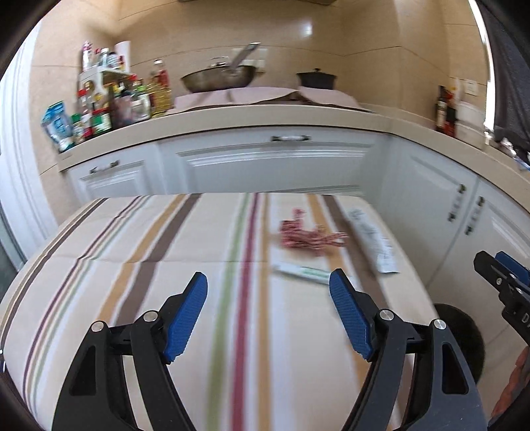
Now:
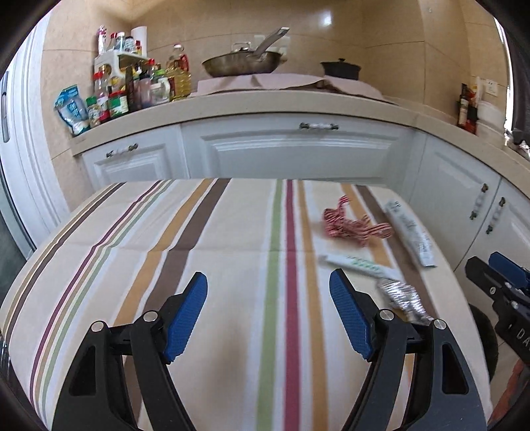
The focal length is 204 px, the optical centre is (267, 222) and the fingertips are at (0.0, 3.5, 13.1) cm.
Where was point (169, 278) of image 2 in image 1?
[141, 288]
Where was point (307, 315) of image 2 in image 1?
[256, 323]
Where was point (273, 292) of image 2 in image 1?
[227, 301]
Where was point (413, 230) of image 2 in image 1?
[372, 237]
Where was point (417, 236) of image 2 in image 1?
[376, 244]
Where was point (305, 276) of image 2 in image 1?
[258, 285]
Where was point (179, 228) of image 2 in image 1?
[151, 241]
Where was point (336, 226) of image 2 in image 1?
[291, 237]
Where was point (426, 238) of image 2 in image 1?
[387, 244]
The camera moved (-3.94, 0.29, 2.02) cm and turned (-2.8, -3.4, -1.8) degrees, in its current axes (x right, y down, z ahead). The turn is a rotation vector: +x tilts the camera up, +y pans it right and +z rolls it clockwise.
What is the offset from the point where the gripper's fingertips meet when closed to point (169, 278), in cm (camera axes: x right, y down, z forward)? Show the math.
In image 1: (141, 288)
Lens distortion: too large to triangulate
Estimated depth ≈ 20.5 cm
Right of the camera ≈ -11.2 cm
Down from the camera ≈ 6.4 cm
Offset = (right, down, depth) - fingertips = (-11.2, 6.4, 20.5) - (0.0, 3.5, 13.1) = (-11.2, 2.9, 7.4) cm
Is that point where the fingertips would close? no
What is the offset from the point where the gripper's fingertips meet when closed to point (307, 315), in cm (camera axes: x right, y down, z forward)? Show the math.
In image 1: (256, 323)
Lens distortion: too large to triangulate
Estimated depth ≈ 17.1 cm
Right of the camera ≈ 3.7 cm
Down from the camera ≈ 8.6 cm
Offset = (right, down, depth) - fingertips = (3.7, 8.6, 17.1) - (0.0, 3.5, 13.1) = (3.7, 5.1, 4.0) cm
Is that point where the fingertips would close? no
